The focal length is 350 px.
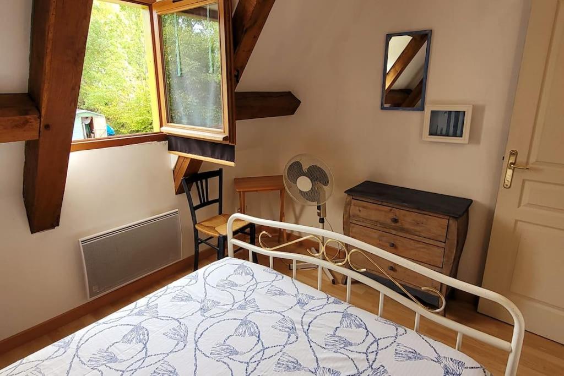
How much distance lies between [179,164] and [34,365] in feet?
5.96

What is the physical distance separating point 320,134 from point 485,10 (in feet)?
4.99

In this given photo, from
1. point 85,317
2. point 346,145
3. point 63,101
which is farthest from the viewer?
point 346,145

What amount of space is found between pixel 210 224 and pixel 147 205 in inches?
20.1

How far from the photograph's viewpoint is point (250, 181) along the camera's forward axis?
10.8 ft

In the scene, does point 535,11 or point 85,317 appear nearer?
point 535,11

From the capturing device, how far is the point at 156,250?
279 cm

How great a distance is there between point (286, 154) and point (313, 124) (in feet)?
1.49

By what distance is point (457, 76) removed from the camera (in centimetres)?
240

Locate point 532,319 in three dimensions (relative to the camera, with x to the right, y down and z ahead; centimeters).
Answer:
(165, 87, 228)

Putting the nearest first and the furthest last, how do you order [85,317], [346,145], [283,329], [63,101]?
[283,329] < [63,101] < [85,317] < [346,145]

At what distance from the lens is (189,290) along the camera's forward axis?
161cm

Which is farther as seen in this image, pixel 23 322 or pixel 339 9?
pixel 339 9

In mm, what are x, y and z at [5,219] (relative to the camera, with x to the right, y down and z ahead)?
(-1652, 191, 2062)

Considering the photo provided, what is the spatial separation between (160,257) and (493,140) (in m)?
2.64

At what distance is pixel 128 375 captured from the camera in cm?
115

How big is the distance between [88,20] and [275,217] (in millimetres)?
2539

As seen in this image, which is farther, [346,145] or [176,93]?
[346,145]

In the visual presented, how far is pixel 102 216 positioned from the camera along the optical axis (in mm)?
2486

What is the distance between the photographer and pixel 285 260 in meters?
3.32

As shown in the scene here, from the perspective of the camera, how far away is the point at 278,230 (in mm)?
3703

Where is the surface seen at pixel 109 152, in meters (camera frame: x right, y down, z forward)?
(-1.21, -0.25, 2.43)

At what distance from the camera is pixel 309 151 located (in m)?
3.36
